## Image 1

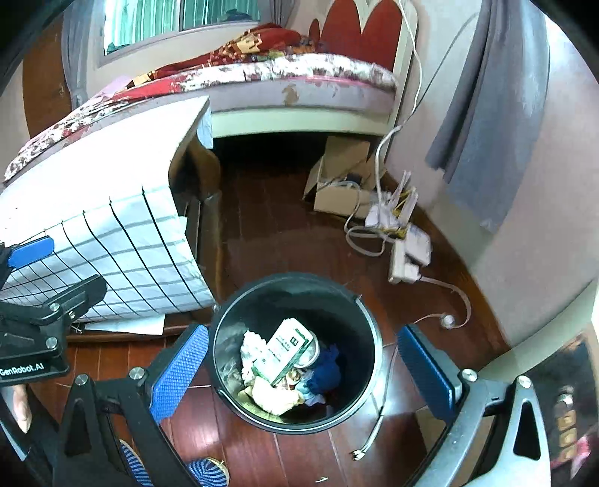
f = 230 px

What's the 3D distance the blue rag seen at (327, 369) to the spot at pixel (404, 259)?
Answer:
Best guess: 42.5 cm.
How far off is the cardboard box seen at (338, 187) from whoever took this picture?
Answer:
Around 76.7 cm.
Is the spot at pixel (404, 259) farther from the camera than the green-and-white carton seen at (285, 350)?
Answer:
yes
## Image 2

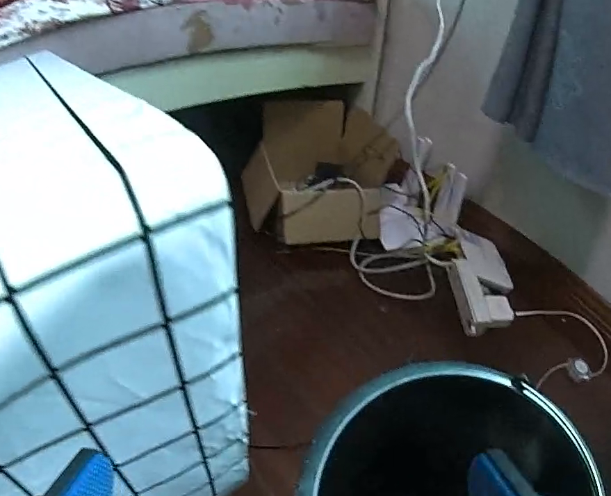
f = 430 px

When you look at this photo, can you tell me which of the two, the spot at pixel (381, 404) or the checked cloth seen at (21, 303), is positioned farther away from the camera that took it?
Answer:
It's the spot at pixel (381, 404).
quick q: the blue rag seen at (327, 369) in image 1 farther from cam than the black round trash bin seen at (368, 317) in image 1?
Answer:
yes
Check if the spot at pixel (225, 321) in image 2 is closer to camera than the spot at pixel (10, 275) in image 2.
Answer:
no
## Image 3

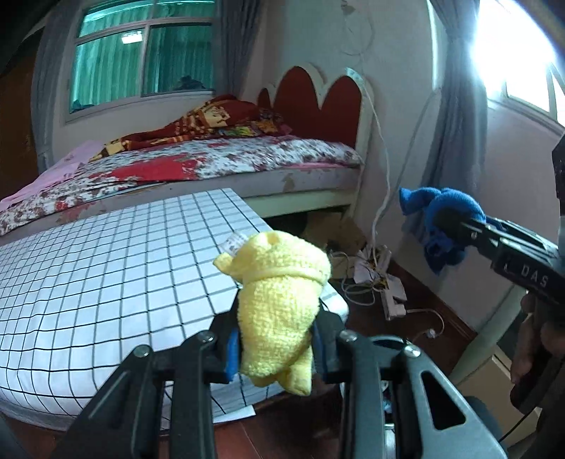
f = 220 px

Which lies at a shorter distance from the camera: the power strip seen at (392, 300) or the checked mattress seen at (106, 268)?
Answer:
The checked mattress is closer.
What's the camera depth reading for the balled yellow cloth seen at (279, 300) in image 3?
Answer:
Close to 9.1 cm.
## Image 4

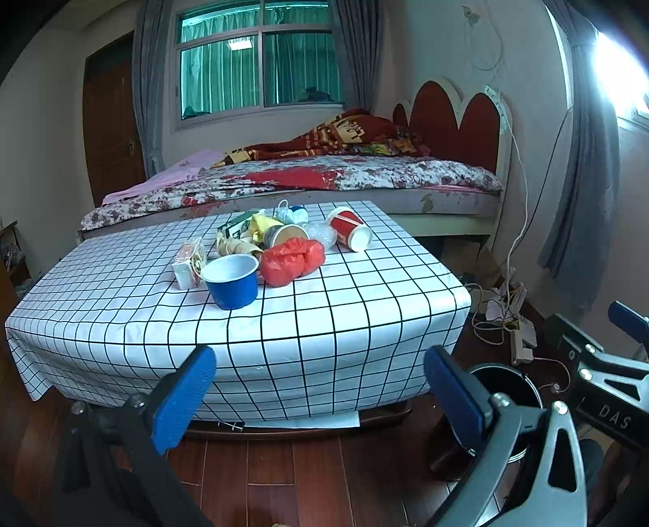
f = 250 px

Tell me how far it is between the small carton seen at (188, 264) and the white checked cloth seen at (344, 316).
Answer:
I'd say 25.8 cm.
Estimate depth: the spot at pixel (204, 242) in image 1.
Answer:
The depth is 60.7 cm.
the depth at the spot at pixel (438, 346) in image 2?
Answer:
The depth is 65.9 cm.
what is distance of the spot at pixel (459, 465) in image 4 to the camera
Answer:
Around 36.1 cm.
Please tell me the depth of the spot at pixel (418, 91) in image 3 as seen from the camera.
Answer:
The depth is 61.6 cm.
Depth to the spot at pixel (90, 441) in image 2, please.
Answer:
Its depth is about 15.8 cm.
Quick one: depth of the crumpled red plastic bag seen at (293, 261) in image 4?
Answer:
Around 36.2 cm.
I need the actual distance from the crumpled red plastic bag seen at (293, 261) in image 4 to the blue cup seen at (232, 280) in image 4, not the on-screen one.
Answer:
Roughly 9.7 cm in a straight line.
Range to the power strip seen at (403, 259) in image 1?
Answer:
It's 65.0 cm away.
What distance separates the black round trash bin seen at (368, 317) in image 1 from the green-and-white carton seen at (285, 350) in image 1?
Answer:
My estimate is 14.5 cm.
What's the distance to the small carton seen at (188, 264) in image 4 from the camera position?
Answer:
Close to 36.1 cm.
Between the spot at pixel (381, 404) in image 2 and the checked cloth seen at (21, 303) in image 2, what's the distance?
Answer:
I get 27.9 cm.
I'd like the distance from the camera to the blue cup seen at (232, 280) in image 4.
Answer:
Estimated at 30.5 cm.
